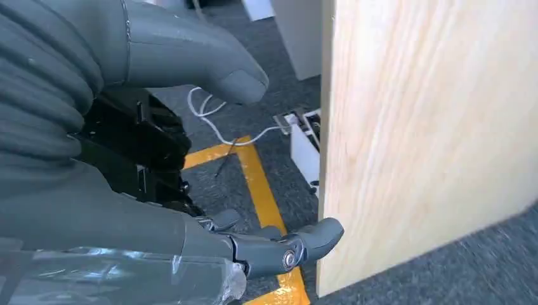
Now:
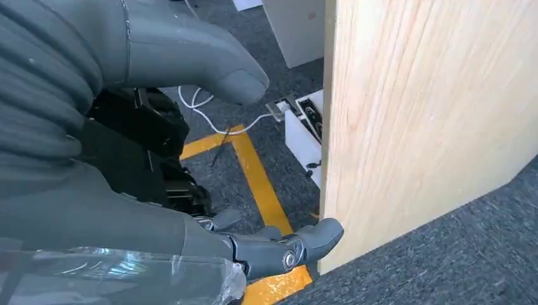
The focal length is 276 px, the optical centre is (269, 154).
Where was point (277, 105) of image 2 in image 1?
[285, 118]
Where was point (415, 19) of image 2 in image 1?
[420, 54]
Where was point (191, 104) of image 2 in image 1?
[200, 112]
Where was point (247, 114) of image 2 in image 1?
[254, 126]
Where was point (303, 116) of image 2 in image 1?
[310, 131]
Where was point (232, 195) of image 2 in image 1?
[234, 207]
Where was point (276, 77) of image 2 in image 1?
[285, 88]
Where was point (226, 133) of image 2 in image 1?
[233, 144]
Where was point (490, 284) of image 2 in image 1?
out of view
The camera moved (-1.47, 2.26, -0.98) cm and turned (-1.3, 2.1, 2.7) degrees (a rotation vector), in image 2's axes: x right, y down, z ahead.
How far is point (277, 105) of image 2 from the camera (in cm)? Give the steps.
In image 1: (285, 118)
Lens distortion: small
With the camera's turn undone = (285, 118) rotated by (1.3, -2.1, -2.7) degrees = (273, 111)
Disparity in y = 111 - 105 = 6 px, too small to triangulate
Estimated depth ≈ 102.6 cm
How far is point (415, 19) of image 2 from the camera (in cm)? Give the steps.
In image 1: (420, 54)
Lens distortion: small
With the camera's turn undone = (420, 54) rotated by (1.3, -2.1, -2.7) degrees = (403, 42)
Disparity in y = 42 - 19 = 23 px
Pixels from centre = 42 - 154 = -112 px
Depth = (focal length * move down - pixels from centre * move ahead) / disparity = (276 * 2.26 - (-112) * (-0.98)) / 23 = (623.76 - 109.76) / 23 = 514 / 23 = 22.3 cm
